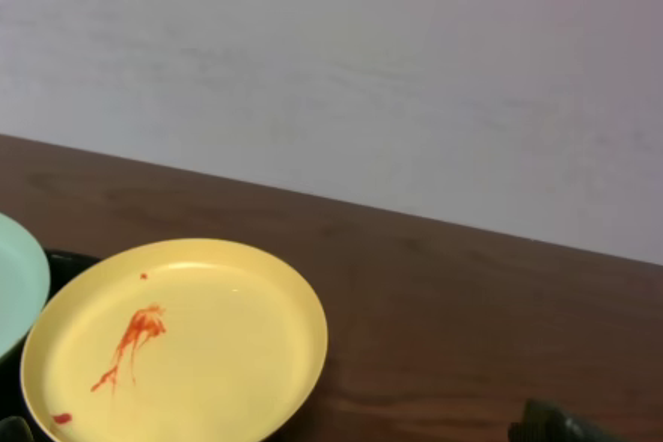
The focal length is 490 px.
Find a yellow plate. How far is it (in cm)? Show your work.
Pixel: (172, 361)
Edges: (23, 356), (324, 356)
Span in pixels = 324 − 23 = 301 px
Physical span ≈ 17.8 cm
Distance from the camera = focal length × physical span / span in pixels = 490 × 17.8 / 301 = 29.0 cm
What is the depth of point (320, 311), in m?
0.312
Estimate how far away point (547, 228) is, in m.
0.603
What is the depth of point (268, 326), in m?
0.323
